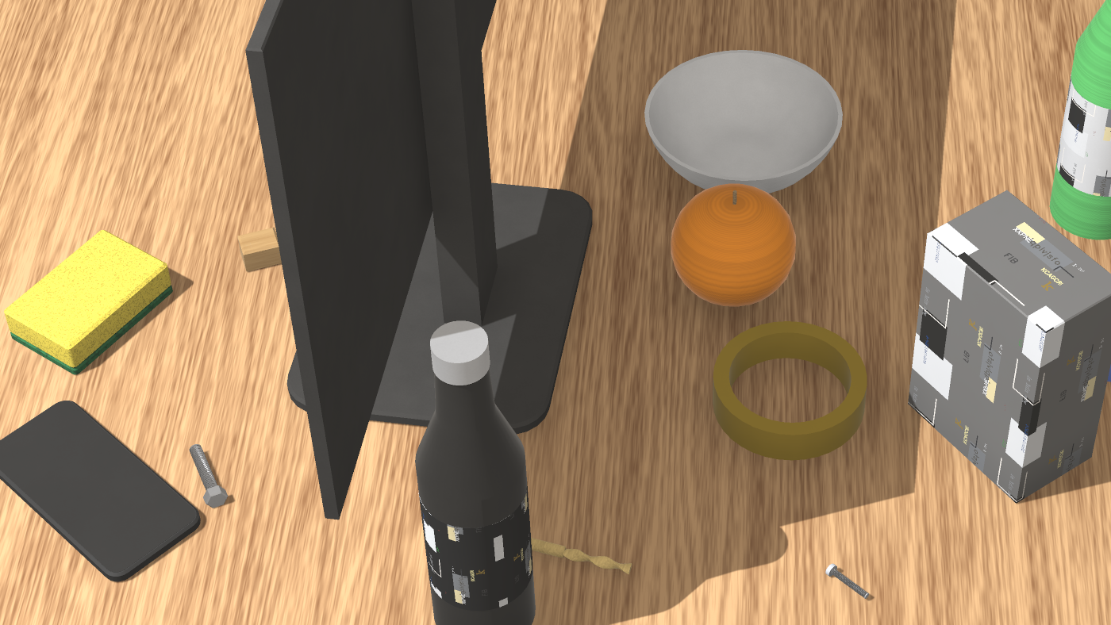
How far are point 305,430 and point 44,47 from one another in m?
0.447

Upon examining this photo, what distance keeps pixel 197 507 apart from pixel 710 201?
0.378 m

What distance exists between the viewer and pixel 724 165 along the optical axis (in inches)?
63.18

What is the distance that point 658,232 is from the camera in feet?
5.139

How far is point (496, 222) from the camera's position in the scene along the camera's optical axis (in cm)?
156.4

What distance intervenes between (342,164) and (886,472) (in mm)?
421

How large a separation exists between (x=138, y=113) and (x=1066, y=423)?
0.710 m

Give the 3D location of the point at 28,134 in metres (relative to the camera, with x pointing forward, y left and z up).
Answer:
(1.659, 0.380, 0.128)

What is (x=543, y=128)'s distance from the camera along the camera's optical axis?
164.4 cm

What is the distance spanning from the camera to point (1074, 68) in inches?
58.05

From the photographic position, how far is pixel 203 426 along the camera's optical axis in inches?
57.45

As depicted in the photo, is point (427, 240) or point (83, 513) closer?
point (83, 513)

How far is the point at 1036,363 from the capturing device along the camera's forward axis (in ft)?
4.282

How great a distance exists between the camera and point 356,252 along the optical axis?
4.084ft

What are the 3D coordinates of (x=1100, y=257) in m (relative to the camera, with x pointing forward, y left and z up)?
(1.535, -0.363, 0.037)

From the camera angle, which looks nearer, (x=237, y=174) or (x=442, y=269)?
(x=442, y=269)

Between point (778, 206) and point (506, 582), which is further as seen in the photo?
point (778, 206)
